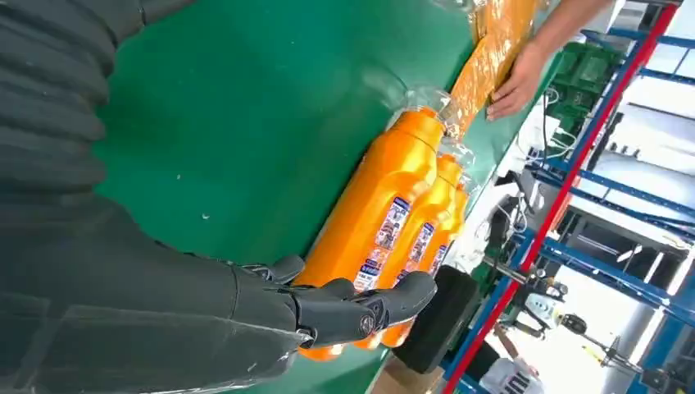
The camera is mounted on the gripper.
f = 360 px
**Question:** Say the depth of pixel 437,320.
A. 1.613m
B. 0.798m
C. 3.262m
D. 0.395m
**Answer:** B

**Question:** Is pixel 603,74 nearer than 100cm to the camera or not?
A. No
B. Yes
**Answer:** A

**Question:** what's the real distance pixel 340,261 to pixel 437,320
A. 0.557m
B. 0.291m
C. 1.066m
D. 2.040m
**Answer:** A

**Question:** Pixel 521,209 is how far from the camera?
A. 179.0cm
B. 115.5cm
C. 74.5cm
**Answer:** B

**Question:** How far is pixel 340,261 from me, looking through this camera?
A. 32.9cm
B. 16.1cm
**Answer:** A

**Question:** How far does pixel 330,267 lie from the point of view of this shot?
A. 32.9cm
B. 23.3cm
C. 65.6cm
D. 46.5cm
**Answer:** A

